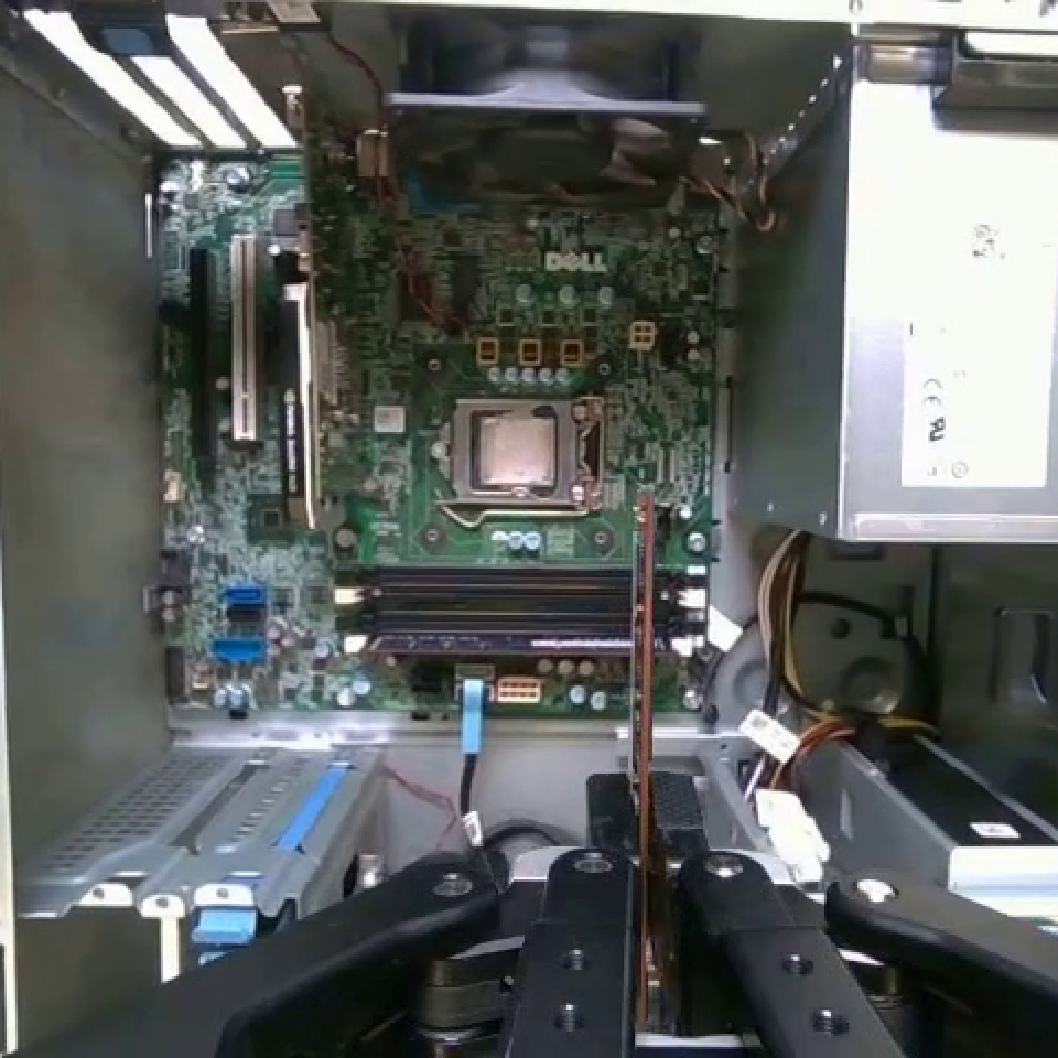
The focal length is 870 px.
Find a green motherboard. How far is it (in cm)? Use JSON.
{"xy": [490, 373], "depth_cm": 37.8}
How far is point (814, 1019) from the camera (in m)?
0.08
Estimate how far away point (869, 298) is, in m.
0.25
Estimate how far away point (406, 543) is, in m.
0.39
